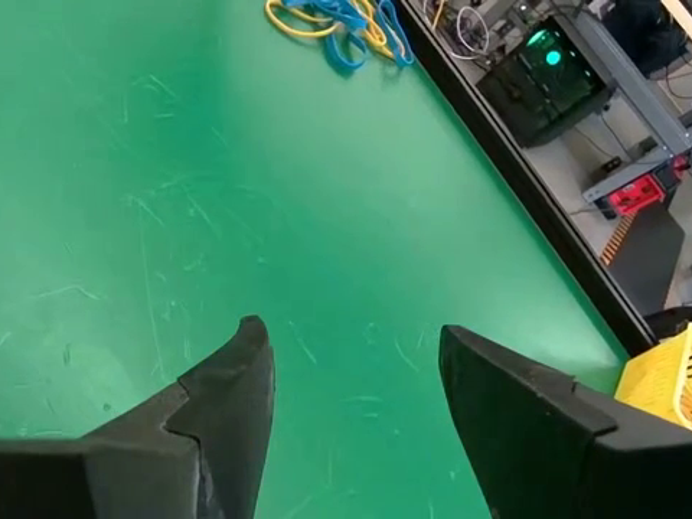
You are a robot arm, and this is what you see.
(1) For the point at column 586, row 143 and the point at column 534, row 231, whose distance to the camera is larger?
Solution: the point at column 586, row 143
(2) Estimate how far from the lens the point at column 673, row 352 is. Measure in cm. Round it. Write numbers in words.
Solution: thirty-four centimetres
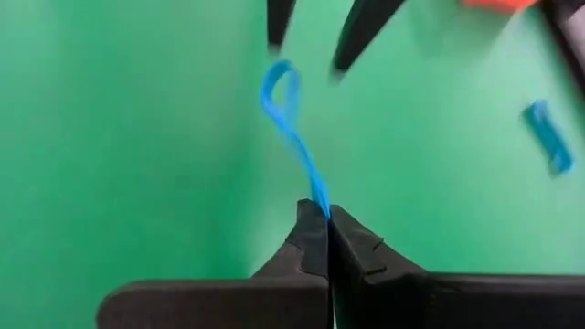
(3) For the point at column 103, row 177 and the point at column 430, row 184, whose distance to the camera is larger?
Solution: the point at column 430, row 184
(4) Estimate how far from the lens the point at column 220, row 136 is. Measure in cm. Round it. Write numbers in words.
Solution: twenty-one centimetres
